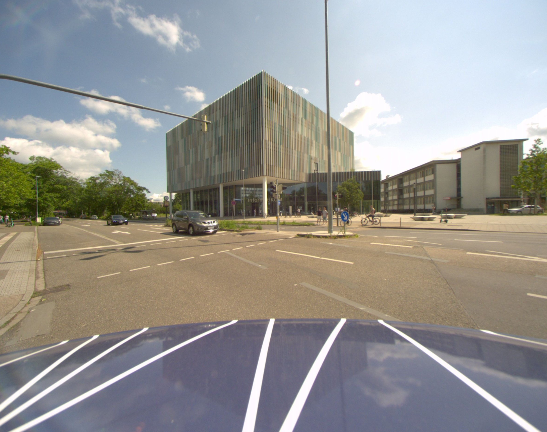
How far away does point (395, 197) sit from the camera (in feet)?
214

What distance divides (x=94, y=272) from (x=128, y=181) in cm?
7453

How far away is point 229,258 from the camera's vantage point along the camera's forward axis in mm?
7549

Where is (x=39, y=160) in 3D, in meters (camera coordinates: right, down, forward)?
(-63.43, -14.94, 56.58)

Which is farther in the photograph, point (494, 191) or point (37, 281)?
point (494, 191)

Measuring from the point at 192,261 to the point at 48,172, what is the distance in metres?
73.9

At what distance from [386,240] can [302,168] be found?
131 ft

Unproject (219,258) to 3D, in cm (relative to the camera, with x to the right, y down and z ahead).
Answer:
(-190, 151, 744)

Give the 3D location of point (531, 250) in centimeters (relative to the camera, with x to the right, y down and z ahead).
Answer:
(916, 123, 754)

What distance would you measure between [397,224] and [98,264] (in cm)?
2253

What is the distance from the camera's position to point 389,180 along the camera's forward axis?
6910 centimetres

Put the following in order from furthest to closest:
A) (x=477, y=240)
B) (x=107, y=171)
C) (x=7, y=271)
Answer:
(x=107, y=171) → (x=477, y=240) → (x=7, y=271)

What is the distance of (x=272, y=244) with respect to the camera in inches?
396

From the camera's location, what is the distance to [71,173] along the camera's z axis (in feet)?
175

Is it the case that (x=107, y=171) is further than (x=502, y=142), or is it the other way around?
(x=107, y=171)

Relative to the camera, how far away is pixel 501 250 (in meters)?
7.81

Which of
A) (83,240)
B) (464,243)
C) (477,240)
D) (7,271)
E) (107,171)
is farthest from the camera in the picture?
(107,171)

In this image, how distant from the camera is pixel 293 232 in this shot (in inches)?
628

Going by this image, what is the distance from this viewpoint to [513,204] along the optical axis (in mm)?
38466

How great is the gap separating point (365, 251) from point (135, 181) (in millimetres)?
79383

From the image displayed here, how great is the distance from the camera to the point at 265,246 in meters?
9.67

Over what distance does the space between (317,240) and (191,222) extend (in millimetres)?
8110

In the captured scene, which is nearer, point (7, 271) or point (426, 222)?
point (7, 271)
